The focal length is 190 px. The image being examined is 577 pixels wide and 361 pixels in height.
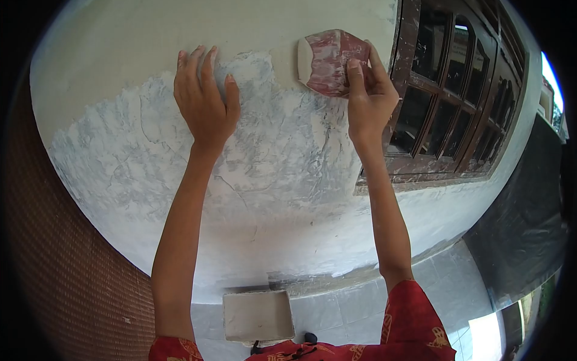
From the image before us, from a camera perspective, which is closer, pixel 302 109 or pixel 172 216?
pixel 172 216

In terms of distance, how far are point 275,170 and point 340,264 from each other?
70.8 cm

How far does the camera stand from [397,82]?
0.302m

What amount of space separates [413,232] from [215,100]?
975 millimetres

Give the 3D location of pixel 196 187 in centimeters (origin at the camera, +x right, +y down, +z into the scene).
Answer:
(-13.4, 1.0, 24.7)

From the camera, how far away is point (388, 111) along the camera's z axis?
200 millimetres

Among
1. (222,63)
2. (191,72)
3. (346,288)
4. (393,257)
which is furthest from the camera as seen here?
(346,288)

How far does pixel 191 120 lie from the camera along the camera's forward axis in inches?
9.49

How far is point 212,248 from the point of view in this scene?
0.556 meters

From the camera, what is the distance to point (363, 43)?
17.9cm

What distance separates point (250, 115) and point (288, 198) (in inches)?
8.54

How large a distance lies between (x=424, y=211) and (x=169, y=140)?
0.893 m

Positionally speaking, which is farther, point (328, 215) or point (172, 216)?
point (328, 215)

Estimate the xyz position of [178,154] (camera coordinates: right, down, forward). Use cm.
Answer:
(-20.8, -5.0, 30.5)

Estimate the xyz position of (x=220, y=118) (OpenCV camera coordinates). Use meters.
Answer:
(-0.097, -0.089, 0.242)

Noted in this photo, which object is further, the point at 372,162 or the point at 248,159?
the point at 248,159

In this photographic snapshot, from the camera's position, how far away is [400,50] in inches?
9.89

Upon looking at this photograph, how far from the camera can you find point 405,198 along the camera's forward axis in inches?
20.40

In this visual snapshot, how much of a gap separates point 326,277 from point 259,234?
66.2 centimetres

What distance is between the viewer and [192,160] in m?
0.261

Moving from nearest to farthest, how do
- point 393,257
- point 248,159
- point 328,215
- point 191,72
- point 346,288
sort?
point 191,72 → point 393,257 → point 248,159 → point 328,215 → point 346,288

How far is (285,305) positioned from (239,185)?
0.822m

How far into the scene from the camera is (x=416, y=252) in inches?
40.95
